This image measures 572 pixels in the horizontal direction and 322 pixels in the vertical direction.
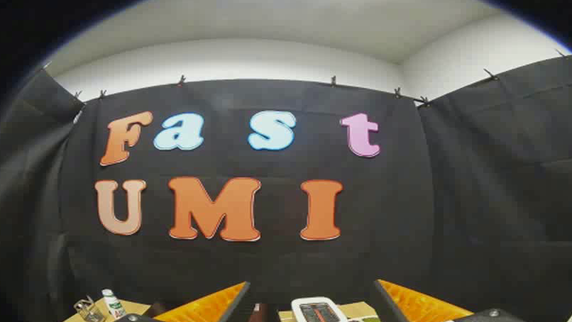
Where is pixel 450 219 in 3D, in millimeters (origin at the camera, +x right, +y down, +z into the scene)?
(775, 282, 865)

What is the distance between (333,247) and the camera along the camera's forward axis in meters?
0.842

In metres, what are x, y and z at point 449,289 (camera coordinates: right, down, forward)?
(0.767, 0.657, 0.719)

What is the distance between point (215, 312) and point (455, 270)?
114.3cm

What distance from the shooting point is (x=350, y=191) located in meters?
0.931

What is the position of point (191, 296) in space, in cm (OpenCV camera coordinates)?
(-40.2, 58.4, 71.3)

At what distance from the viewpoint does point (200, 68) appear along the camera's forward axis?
1433mm

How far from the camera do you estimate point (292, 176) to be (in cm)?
92.6

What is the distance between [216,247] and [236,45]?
1.605m

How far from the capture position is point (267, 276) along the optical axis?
77.5 centimetres

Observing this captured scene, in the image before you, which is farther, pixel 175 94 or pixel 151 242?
pixel 175 94

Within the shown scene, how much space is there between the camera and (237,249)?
804 millimetres

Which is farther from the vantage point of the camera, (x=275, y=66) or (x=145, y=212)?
(x=275, y=66)

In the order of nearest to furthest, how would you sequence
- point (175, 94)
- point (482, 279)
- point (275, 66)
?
point (482, 279) < point (175, 94) < point (275, 66)

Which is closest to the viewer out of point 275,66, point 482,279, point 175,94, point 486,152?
point 482,279

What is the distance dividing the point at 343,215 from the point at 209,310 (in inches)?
33.85

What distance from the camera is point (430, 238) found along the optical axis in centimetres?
90.8

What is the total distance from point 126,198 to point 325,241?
2.885 ft

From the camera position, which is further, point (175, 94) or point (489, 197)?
point (175, 94)

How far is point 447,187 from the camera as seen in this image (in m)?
0.927

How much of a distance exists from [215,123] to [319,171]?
20.04 inches

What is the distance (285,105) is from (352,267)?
33.89 inches

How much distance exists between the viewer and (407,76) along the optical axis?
1.640m
